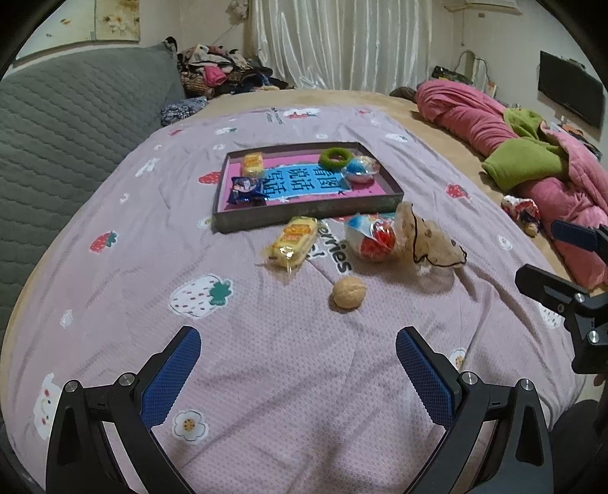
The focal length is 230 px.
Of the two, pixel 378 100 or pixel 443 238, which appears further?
pixel 378 100

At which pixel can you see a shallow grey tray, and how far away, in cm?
[307, 208], 34.0 cm

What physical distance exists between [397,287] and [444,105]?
3.036 feet

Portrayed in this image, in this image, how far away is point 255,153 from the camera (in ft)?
1.48

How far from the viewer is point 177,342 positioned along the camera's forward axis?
0.09 metres

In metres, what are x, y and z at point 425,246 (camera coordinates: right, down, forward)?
(0.133, -0.015, 0.225)

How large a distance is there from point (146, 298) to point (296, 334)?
0.19 metres

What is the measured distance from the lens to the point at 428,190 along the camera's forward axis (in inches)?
15.50

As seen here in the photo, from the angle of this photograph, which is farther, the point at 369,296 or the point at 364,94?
the point at 364,94

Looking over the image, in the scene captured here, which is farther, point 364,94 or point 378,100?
point 364,94

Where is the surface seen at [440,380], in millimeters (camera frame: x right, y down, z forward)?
(51, 44, 66)

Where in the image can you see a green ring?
(336, 157)

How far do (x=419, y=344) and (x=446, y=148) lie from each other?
0.78m

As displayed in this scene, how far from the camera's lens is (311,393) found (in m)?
0.18

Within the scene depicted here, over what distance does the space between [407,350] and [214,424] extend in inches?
6.72

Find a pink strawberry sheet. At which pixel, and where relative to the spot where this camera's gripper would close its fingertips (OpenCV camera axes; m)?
[265,342], offset (-0.033, 0.044, 0.085)

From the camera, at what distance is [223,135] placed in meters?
0.60

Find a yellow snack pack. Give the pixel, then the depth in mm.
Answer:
(294, 240), 281 mm

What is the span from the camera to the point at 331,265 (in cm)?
28.5

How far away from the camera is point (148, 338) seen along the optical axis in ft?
0.69

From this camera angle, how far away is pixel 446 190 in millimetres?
397

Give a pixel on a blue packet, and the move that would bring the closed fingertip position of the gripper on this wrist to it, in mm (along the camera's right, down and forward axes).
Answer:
(246, 189), offset (-87, -151, 233)

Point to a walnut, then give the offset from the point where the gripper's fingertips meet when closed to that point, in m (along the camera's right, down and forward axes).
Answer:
(349, 293), offset (0.049, -0.003, 0.097)
